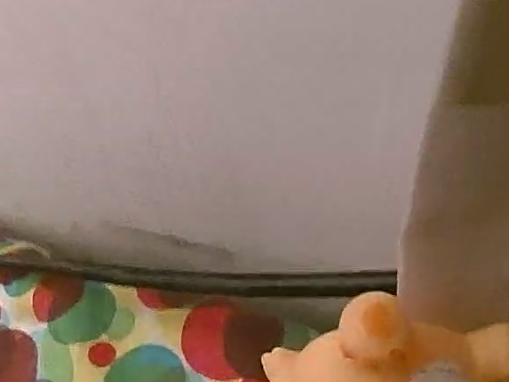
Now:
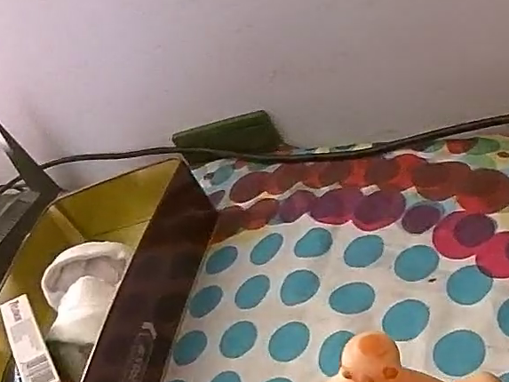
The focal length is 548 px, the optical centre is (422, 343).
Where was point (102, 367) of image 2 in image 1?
out of view
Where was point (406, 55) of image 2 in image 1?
out of view
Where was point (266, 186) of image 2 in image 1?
out of view
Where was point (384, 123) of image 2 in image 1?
out of view
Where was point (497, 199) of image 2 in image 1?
out of view
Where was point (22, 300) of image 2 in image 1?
out of view
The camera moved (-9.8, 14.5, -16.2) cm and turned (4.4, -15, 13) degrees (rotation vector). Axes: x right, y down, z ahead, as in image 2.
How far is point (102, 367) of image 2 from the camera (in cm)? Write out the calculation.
In image 1: out of view, so can't triangulate
Estimated depth ≈ 24.2 cm
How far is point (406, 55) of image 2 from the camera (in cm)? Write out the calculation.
In image 1: out of view, so can't triangulate
Estimated depth ≈ 31.1 cm
